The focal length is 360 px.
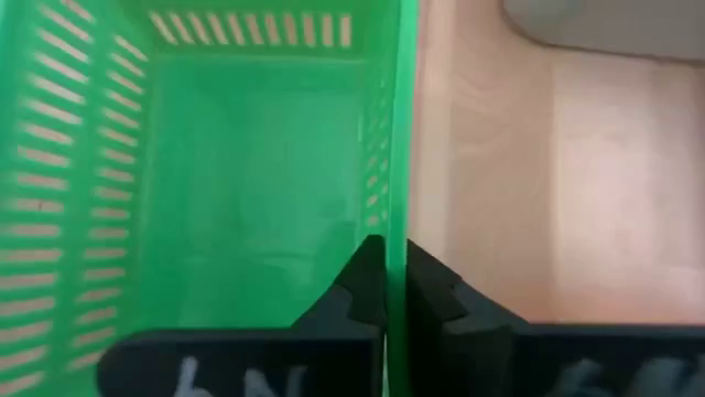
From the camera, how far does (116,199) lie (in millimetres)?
143

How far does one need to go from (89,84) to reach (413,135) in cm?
12.8

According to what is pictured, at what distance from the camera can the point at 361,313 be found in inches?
2.44

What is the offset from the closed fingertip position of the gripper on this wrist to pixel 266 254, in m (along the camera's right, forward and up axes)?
(-0.047, 0.040, -0.004)

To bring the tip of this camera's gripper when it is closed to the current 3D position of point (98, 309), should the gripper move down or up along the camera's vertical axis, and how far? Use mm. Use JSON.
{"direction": "down", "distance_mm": 24}

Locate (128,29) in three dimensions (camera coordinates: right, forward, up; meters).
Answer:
(-0.094, 0.147, 0.071)

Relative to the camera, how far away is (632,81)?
17.0 cm

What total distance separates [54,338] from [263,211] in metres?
0.08

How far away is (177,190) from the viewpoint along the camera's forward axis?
153 mm

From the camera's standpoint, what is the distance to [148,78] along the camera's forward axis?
0.16m

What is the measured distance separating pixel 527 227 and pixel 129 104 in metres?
0.18

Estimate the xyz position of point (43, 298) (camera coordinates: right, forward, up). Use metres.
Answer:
(-0.104, 0.118, -0.033)

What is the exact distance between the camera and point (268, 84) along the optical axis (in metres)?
0.16

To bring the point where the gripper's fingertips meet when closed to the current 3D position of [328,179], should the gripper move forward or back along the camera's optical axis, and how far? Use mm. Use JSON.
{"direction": "forward", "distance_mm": 46}

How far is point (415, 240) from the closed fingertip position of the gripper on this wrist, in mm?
42

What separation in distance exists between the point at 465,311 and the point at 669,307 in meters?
0.15

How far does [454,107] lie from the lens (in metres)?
0.16

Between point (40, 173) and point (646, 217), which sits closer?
point (40, 173)

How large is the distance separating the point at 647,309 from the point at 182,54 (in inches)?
9.28

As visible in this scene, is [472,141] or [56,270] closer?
[56,270]

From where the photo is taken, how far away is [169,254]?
149mm

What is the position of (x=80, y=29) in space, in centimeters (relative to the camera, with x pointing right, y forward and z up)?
(-10.0, 12.9, 6.2)

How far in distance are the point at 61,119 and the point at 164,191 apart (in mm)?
44

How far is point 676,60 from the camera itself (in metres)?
0.17

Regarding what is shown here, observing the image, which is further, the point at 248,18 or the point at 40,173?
the point at 248,18
